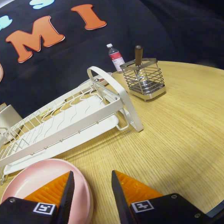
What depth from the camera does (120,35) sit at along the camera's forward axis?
665 millimetres

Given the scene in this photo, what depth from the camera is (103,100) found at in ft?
1.322

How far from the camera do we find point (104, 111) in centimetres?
18.3

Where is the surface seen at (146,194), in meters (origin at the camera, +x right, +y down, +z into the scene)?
(0.034, 0.079, 0.082)

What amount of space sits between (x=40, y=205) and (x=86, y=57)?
2.589 ft

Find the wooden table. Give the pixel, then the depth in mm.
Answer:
(185, 140), 158 mm

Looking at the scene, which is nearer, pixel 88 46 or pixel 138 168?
pixel 138 168

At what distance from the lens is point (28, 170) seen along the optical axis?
185 mm

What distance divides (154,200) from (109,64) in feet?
2.595

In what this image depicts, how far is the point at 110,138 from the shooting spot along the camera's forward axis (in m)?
0.232

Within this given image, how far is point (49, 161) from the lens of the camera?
0.192 metres

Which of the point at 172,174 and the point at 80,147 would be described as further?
the point at 80,147

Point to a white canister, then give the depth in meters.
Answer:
(3, 121), 0.415 meters

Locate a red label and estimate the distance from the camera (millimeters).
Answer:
[115, 57], 561 millimeters

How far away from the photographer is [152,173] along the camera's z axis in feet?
0.440

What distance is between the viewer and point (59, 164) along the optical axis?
18.7cm

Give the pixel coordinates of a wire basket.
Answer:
[144,79]

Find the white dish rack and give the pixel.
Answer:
(64, 126)

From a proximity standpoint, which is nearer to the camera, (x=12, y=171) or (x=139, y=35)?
(x=12, y=171)

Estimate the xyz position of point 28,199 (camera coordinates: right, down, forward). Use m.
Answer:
(-0.061, 0.079, 0.057)

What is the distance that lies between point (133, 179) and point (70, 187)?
0.214ft

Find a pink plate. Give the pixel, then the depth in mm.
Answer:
(37,180), 177 mm

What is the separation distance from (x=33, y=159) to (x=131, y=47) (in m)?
0.844
